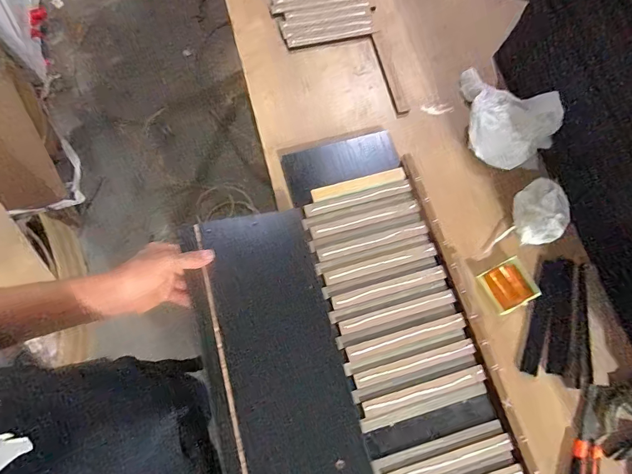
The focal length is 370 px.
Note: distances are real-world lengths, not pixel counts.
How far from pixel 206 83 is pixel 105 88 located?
491 mm

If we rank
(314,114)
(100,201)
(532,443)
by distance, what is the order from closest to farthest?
1. (532,443)
2. (314,114)
3. (100,201)

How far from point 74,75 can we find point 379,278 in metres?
1.900

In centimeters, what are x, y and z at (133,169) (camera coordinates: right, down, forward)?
(-79.8, -29.4, 163.4)

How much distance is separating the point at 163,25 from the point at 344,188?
5.911 feet

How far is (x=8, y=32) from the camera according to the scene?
1.574m

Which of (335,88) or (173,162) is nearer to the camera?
(335,88)

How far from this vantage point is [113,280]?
0.428m

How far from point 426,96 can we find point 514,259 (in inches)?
12.78

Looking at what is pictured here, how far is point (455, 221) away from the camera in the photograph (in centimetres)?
60.8

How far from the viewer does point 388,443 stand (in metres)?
0.491

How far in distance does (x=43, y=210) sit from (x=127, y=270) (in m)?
1.236

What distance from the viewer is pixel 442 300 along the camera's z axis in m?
0.544

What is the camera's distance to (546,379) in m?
0.528

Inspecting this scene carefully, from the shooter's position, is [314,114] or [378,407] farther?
[314,114]

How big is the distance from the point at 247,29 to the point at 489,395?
74.1 centimetres

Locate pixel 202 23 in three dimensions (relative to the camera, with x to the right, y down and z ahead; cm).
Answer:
(-55.9, -104.7, 183.1)

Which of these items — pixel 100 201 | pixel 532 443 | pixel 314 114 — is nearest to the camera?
pixel 532 443

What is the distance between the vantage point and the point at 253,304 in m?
0.545

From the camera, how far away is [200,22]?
6.012 ft

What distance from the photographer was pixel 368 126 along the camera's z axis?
0.650 metres

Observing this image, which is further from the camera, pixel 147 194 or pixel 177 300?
pixel 147 194

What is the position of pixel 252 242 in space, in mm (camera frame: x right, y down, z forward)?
(-93, 9, 549)
